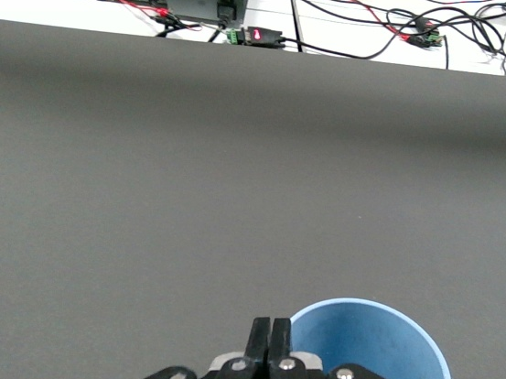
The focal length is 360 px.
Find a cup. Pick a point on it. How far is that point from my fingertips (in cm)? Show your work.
Where the fingertips would meet: at (273, 355), depth ≈ 16.4 cm
Cup: at (346, 330), depth ≈ 17.7 cm
Ahead = object depth − fingertip depth = 17.7 − 16.4 = 1.3 cm
Right of the fingertips ≈ 3.6 cm
Down from the fingertips ≈ -0.7 cm
Straight-line distance = √(ahead² + right² + down²) = √(1.3² + 3.6² + (-0.7)²) = 3.9 cm
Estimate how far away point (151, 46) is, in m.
0.484
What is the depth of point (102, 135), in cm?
37.0
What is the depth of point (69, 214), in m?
0.307
